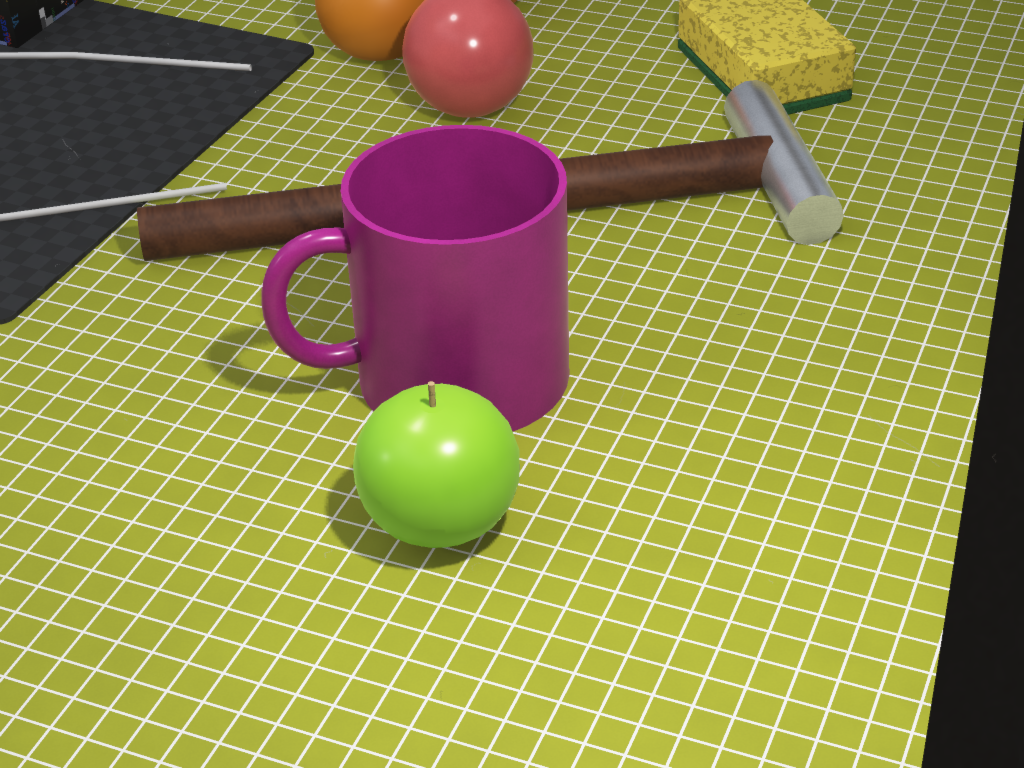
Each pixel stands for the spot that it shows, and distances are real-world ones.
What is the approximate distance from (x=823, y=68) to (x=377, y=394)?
0.325 meters

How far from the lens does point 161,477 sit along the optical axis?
74.6 centimetres

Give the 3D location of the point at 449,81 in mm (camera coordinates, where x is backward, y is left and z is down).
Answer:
(-926, 31, -150)

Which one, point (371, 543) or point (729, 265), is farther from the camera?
point (729, 265)

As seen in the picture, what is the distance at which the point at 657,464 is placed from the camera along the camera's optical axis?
743 mm

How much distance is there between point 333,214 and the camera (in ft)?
2.824

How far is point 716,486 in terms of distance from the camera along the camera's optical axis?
0.732 metres

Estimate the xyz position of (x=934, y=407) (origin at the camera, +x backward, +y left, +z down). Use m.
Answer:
(-0.766, -0.173, 0.010)

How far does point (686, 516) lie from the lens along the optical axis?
0.718 m

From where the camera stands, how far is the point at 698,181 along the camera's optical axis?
883mm

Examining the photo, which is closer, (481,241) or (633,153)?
(481,241)

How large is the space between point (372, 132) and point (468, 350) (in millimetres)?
259

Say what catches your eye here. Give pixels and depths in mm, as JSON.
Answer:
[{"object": "hammer", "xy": [590, 185], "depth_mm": 875}, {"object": "ball", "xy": [468, 54], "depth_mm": 919}]

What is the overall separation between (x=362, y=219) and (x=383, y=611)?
0.150 meters

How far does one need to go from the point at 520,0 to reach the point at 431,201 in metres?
0.318

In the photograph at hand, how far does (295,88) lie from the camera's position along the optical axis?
0.995 metres

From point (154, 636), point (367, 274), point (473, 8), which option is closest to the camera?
point (154, 636)

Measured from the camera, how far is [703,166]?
0.881 m
